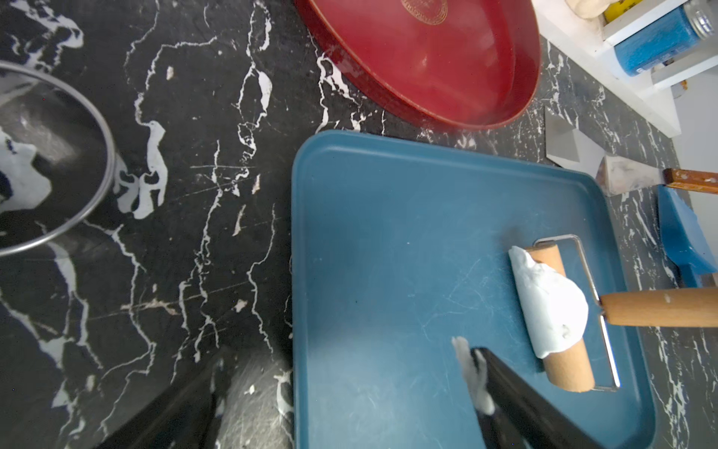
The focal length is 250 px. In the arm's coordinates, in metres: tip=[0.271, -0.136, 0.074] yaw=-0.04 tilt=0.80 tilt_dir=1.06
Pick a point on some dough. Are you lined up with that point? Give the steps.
Dough: pixel (548, 302)
Spot straight below the gripper: (308, 332)
Gap right in the picture ≈ 0.191 m
Gap up in the picture ≈ 0.011 m
Picture right, in the arm's axes = (cos(yaw), sin(yaw)) = (cos(-0.04), sin(-0.04)) = (0.999, -0.040)
Picture up, in the arm's axes = (-sin(yaw), cos(yaw)) = (0.040, 0.999)
Move = gap right × picture right + gap up × picture up = 0.191 × (0.999, -0.040) + 0.011 × (0.040, 0.999) = (0.191, 0.003) m
Goal = tip + move = (0.271, -0.136) + (0.191, 0.003) = (0.462, -0.133) m
Length of the move = √(0.191² + 0.003²) = 0.191 m
Lined up (within 0.02 m)? 0.191 ≥ 0.02, so no
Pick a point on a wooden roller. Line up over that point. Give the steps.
Wooden roller: pixel (571, 362)
Spot straight below the gripper: (308, 332)
Gap right in the picture ≈ 0.207 m
Gap up in the picture ≈ -0.033 m
Picture right, in the arm's axes = (cos(yaw), sin(yaw)) = (cos(-0.04), sin(-0.04)) = (0.999, -0.040)
Picture up, in the arm's axes = (-sin(yaw), cos(yaw)) = (0.040, 0.999)
Move = gap right × picture right + gap up × picture up = 0.207 × (0.999, -0.040) + (-0.033) × (0.040, 0.999) = (0.205, -0.041) m
Goal = tip + move = (0.271, -0.136) + (0.205, -0.041) = (0.476, -0.177) m
Length of the move = √(0.205² + (-0.041)²) = 0.209 m
Lined up before moving (within 0.02 m)? 0.209 ≥ 0.02, so no
